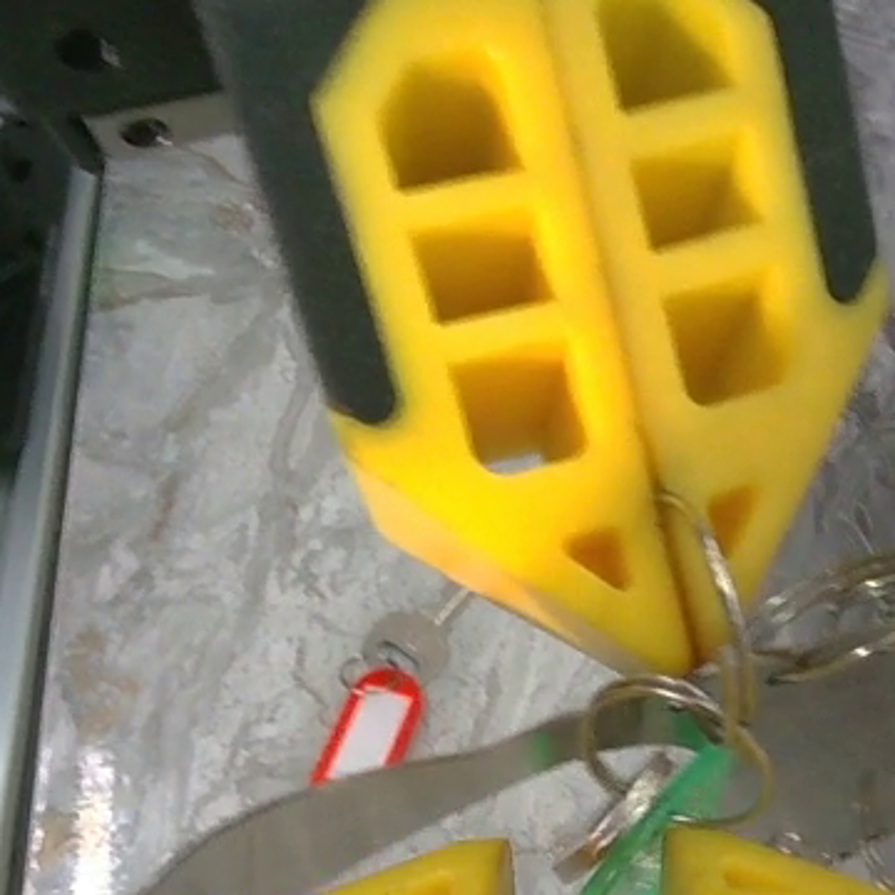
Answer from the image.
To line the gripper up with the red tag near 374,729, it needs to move 6.1cm to the left.
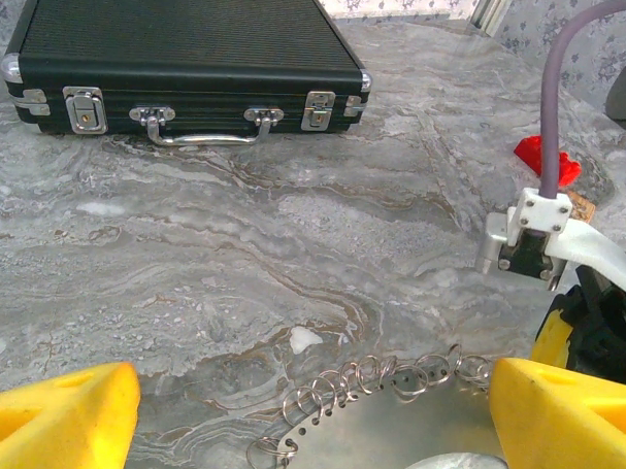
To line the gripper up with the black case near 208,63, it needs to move 8.5cm to the left.
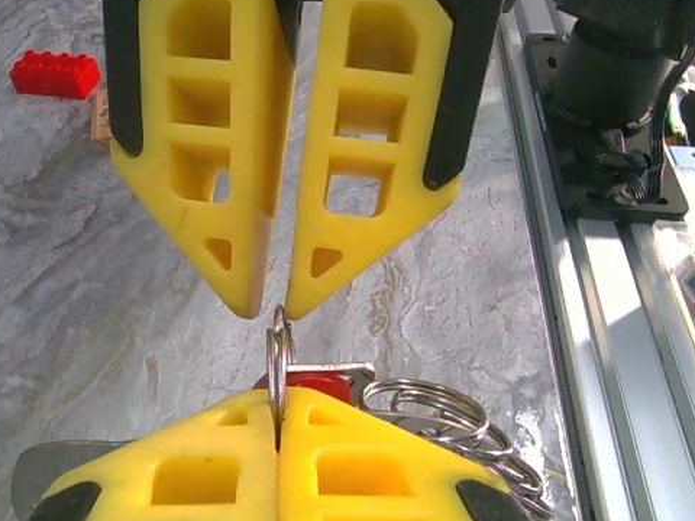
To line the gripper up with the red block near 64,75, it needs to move 16.5cm to the left.
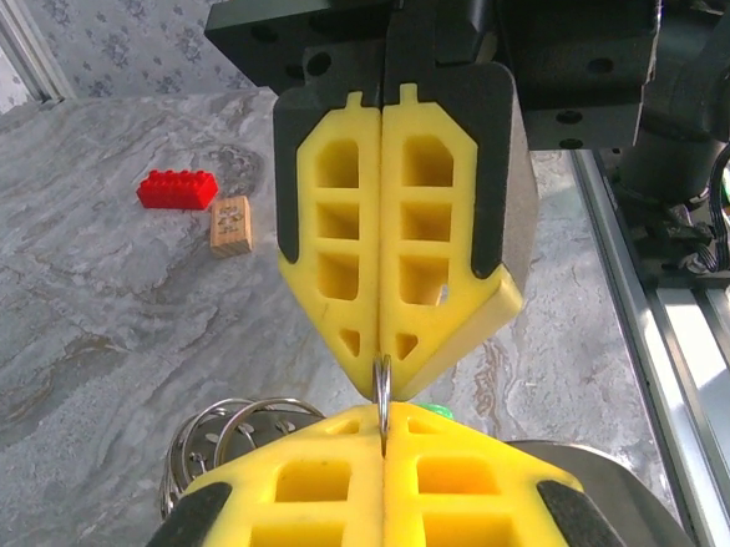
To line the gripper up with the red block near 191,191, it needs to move 16.7cm to the left.
